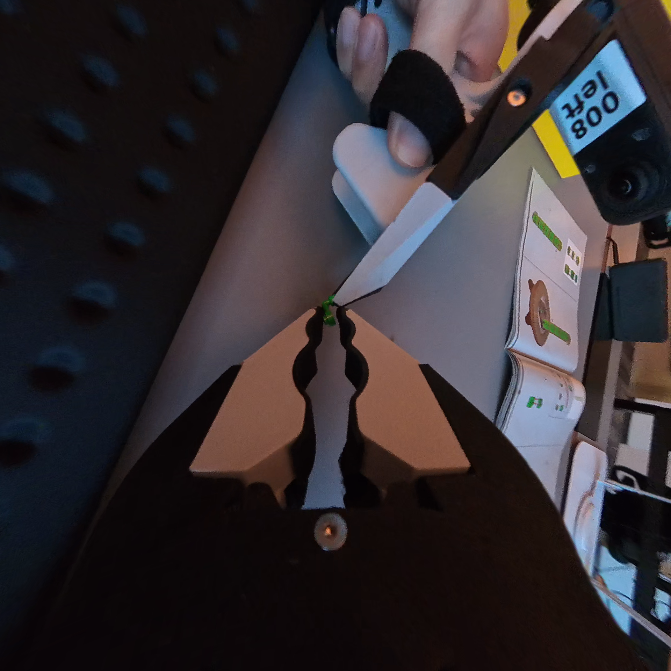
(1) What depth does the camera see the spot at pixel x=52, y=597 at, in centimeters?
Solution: Somewhere near 9.1 cm.
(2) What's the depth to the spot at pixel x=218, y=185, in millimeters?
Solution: The camera is 110 mm from the spot at pixel x=218, y=185.
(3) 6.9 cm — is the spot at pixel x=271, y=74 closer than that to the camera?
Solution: Nope
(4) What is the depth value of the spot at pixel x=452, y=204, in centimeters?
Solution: I'd estimate 11.3 cm.
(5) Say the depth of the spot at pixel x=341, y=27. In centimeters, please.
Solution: Close to 13.0 cm.
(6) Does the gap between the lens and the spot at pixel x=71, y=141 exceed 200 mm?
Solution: Nope
